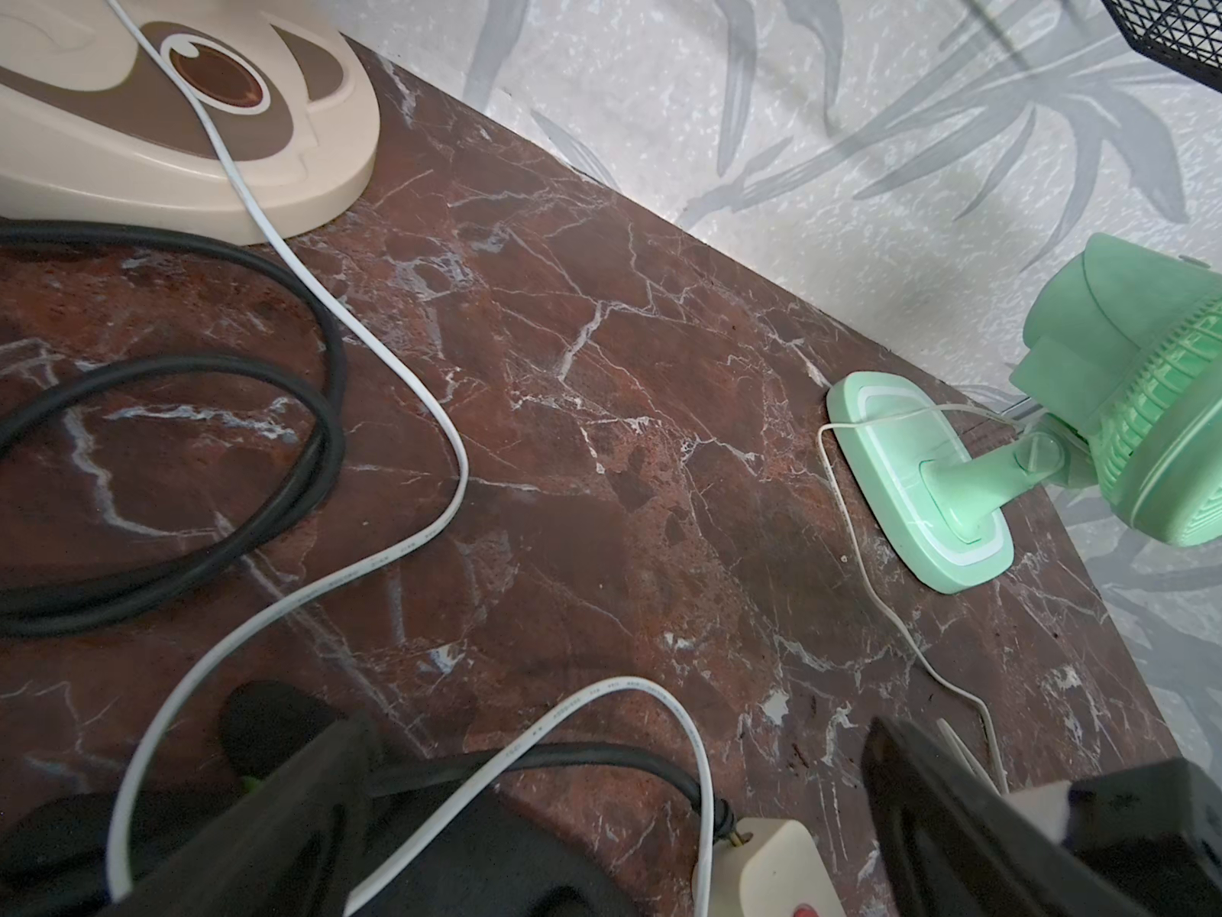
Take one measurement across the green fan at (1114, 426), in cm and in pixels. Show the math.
True span ≈ 17.6 cm
Opposite edges: (1081, 254), (1135, 528)
Apparent span = √((1135 − 1081)² + (528 − 254)²) = 279 px
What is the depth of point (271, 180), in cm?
22.6
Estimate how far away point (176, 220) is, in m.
0.204
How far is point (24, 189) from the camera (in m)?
0.180
